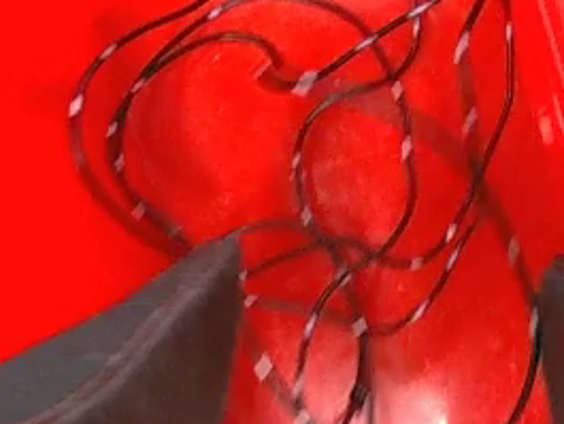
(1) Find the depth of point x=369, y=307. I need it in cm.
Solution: 20 centimetres.
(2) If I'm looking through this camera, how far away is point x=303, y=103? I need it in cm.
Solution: 20 centimetres.
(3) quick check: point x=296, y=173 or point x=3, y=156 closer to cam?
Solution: Point x=3, y=156.
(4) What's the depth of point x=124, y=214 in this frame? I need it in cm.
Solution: 19 centimetres.
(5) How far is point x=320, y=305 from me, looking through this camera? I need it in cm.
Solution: 20 centimetres.
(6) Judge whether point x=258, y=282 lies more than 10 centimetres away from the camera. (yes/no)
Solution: Yes.
